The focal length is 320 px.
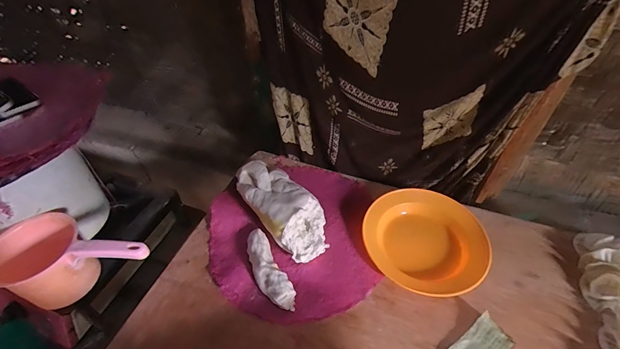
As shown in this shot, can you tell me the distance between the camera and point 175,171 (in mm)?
1085

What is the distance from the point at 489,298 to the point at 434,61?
40.7 cm

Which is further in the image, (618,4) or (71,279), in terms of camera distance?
(71,279)

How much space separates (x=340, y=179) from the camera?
2.405 feet

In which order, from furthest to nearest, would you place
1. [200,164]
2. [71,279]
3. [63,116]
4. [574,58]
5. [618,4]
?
[200,164], [63,116], [71,279], [574,58], [618,4]

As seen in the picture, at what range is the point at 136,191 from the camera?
0.81m

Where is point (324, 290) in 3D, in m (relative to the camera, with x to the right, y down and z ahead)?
(0.025, 0.197, 0.543)

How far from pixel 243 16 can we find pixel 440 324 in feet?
2.18

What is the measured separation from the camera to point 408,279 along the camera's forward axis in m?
0.56

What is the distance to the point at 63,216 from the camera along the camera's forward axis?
0.59 meters

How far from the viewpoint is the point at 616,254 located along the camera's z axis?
548 millimetres

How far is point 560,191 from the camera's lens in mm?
776

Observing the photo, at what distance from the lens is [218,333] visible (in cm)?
49.6

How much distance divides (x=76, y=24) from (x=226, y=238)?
39.28 inches

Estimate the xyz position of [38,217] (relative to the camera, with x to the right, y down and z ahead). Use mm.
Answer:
(-495, 78, 584)

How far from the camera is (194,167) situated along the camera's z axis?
1062 millimetres

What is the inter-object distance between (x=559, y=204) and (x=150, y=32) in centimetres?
115.0

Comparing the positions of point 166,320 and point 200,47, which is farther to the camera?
point 200,47

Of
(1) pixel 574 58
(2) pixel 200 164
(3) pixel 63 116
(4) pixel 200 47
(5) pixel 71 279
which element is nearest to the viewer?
(1) pixel 574 58

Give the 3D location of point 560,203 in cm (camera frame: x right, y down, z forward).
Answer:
(62.0, 7.2, 79.2)

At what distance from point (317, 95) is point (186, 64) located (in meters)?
0.57

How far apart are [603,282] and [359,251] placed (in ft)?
1.32

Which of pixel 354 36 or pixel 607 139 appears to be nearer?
pixel 354 36
